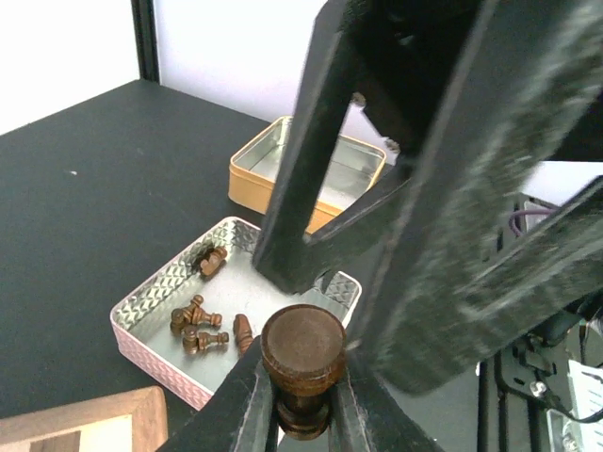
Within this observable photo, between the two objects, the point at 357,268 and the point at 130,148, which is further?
the point at 130,148

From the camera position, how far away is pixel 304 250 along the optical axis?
0.313 feet

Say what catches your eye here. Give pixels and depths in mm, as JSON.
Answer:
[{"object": "pink-walled tray", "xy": [140, 344], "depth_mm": 289}]

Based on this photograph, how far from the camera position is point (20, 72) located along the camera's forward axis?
1.824ft

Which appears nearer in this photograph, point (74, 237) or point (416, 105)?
point (416, 105)

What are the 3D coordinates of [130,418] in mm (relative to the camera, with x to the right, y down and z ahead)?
(-128, 141, 271)

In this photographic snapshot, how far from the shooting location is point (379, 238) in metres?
0.11

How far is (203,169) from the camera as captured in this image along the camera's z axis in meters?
0.56

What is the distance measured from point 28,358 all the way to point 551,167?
74.9cm

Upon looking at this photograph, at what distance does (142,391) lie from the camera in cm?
28.6

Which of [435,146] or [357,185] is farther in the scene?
[357,185]

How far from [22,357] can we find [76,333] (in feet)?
0.14

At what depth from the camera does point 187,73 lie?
0.76 m

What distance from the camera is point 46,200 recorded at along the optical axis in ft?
1.49

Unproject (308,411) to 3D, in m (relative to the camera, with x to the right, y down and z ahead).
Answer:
(0.001, 0.039, 0.079)

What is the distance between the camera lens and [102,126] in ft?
1.96

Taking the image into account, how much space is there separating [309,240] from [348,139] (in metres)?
0.51
